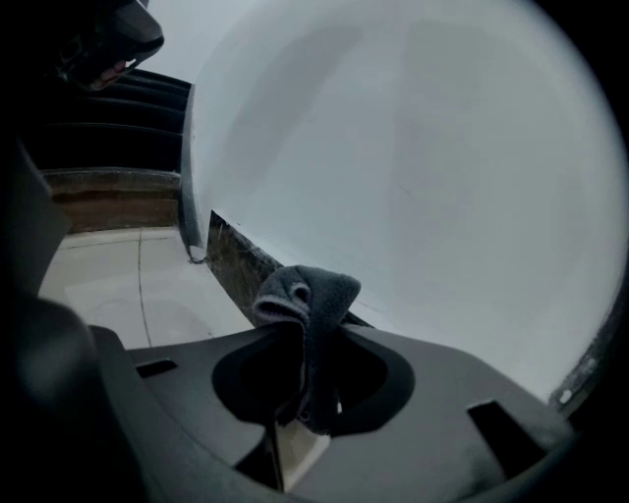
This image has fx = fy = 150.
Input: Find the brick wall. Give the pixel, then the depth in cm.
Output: no brick wall in view
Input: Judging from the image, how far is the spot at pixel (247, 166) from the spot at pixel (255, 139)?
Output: 4.6 cm
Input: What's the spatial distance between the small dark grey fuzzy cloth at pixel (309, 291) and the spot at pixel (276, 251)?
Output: 9.0 cm
